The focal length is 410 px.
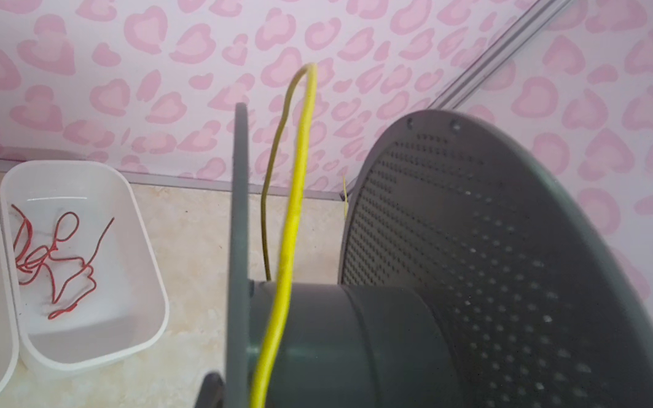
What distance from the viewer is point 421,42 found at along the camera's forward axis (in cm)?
75.3

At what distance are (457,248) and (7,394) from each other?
0.459 meters

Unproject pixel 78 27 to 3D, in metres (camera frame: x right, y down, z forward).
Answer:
(-0.292, -0.194, 0.422)

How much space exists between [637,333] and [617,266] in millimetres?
11

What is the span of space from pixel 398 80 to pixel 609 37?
324 mm

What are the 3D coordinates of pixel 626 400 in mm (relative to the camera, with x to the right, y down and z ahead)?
(44, 28, 80)

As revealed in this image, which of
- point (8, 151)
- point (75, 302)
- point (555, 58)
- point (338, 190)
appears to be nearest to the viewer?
point (75, 302)

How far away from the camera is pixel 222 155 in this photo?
2.411 feet

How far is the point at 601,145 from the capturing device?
0.788 m

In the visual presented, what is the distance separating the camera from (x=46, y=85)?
45.2 cm

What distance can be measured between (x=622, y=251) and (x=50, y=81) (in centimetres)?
87.9

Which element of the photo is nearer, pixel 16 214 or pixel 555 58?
pixel 16 214

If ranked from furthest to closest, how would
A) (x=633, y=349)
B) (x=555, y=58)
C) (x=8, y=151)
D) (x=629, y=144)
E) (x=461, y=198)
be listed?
(x=555, y=58) > (x=629, y=144) > (x=8, y=151) > (x=461, y=198) > (x=633, y=349)

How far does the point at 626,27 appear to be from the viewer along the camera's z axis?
76.3 centimetres

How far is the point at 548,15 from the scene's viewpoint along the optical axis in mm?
808

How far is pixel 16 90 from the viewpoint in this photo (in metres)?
0.436

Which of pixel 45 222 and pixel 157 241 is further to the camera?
pixel 157 241

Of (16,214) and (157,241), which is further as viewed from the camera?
(157,241)

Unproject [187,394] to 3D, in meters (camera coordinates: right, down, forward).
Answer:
(-0.173, 0.217, 0.502)

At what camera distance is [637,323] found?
0.079 metres

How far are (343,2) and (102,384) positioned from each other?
564mm

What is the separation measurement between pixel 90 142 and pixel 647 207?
2.785 feet

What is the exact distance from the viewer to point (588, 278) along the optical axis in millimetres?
86
